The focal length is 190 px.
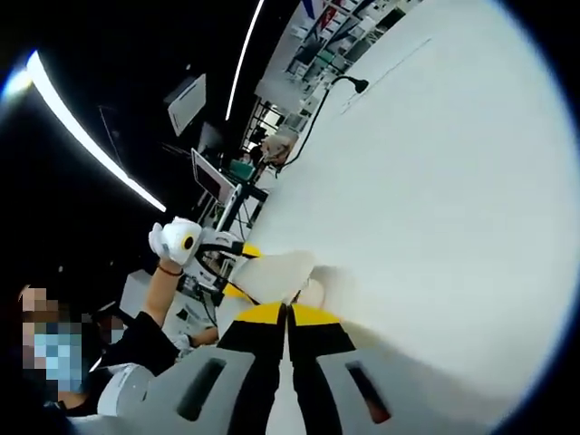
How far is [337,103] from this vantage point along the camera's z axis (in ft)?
1.655

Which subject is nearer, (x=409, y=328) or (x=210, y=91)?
(x=409, y=328)

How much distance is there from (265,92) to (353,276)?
20.072ft

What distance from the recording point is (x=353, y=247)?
0.145 m

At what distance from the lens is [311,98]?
277.8 cm

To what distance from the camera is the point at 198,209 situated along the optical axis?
5368mm

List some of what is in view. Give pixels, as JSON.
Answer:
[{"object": "case", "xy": [273, 271]}, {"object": "cable", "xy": [314, 124]}]

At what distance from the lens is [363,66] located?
0.454 meters

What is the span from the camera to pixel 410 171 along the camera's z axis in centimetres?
12.1

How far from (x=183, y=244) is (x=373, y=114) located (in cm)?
34.9

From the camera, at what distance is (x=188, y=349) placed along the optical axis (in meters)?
0.582

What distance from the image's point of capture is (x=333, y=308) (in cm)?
12.7

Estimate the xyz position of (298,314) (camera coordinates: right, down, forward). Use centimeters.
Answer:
(0.6, 5.2, 9.2)

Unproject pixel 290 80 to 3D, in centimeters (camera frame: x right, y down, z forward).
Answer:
(7.3, -385.4, 435.9)

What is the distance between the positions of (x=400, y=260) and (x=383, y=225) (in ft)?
0.113

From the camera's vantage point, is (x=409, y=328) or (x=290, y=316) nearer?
(x=409, y=328)

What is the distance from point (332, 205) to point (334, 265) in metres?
0.085

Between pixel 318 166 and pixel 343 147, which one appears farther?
pixel 318 166
